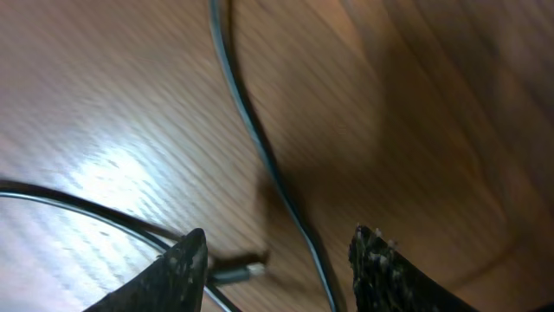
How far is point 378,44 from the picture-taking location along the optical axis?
0.133 meters

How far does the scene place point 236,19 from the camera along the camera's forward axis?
12.7 centimetres

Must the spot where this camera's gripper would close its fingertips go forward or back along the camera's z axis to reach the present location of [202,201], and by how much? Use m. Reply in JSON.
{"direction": "forward", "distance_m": 0.039}

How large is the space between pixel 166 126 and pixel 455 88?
14.0 cm

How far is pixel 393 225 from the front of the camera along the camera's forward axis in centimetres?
14.1

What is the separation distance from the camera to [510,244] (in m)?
0.146

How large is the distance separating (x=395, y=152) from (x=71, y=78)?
15.5cm

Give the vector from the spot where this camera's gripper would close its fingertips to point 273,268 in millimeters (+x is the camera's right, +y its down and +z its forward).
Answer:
(0, 21, 44)

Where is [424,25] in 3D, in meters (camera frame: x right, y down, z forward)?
(0.072, -0.062, 0.133)

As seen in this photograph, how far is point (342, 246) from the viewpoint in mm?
140

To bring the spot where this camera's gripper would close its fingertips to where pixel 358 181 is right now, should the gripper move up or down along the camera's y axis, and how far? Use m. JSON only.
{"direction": "up", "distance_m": 0.022}

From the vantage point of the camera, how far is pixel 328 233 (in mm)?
139

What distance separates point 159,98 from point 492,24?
163mm

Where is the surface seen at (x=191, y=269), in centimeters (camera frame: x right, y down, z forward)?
(-2.3, 3.1, 7.6)

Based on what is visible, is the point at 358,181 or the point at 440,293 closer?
the point at 440,293

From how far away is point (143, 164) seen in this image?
0.427 ft

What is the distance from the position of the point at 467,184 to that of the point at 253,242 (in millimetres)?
112

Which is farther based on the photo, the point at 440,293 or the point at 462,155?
the point at 462,155

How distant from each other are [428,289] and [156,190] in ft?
0.376

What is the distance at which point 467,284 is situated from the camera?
147 millimetres

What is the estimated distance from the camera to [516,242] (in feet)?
0.480

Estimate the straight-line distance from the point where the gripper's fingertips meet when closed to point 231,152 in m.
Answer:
0.056

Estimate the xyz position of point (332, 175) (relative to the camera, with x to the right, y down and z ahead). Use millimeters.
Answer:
(28, 10, 137)

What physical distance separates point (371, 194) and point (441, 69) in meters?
0.070

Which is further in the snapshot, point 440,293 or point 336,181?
point 336,181
